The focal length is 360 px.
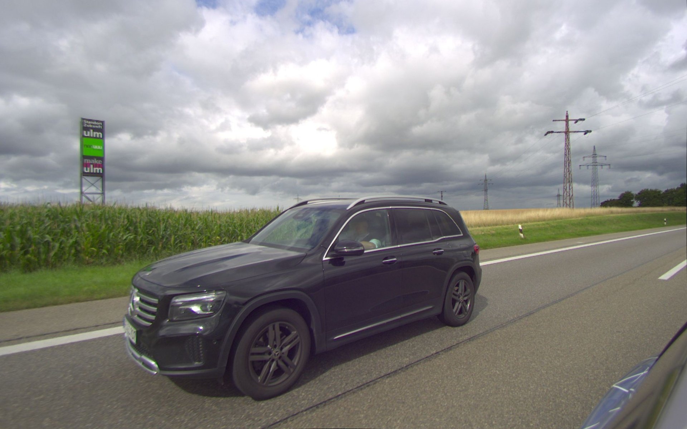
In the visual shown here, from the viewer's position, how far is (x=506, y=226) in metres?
25.4

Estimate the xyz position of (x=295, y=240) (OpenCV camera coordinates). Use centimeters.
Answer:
(-58, 39, 479)

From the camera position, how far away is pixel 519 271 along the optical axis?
8.94 metres

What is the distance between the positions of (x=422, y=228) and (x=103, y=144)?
87.6 metres

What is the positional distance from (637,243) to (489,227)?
874cm

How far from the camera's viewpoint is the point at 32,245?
9558 mm

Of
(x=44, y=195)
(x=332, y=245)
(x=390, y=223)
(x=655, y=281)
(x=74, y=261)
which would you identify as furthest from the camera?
(x=44, y=195)

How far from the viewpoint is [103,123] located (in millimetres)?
74670

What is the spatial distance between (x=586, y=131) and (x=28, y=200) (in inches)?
2508

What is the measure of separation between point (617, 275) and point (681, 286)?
1.29m

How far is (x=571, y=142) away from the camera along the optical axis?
52.4 metres

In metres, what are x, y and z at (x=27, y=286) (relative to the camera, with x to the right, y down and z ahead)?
(-6.03, 1.42, 6.87)

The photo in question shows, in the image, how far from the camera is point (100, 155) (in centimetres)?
7415

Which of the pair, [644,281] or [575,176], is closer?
[644,281]

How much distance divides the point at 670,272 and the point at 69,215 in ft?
55.8

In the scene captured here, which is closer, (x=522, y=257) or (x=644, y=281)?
(x=644, y=281)

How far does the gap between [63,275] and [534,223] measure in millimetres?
30246

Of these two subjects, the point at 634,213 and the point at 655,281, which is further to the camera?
the point at 634,213

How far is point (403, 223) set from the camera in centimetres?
464

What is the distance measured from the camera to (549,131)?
5299 cm

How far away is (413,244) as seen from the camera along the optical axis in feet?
13.4

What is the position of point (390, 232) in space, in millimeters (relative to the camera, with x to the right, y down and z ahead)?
(671, 270, 4580)

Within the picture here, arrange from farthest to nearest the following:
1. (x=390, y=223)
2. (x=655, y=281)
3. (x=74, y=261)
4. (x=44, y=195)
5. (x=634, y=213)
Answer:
(x=634, y=213) > (x=44, y=195) > (x=74, y=261) > (x=655, y=281) > (x=390, y=223)
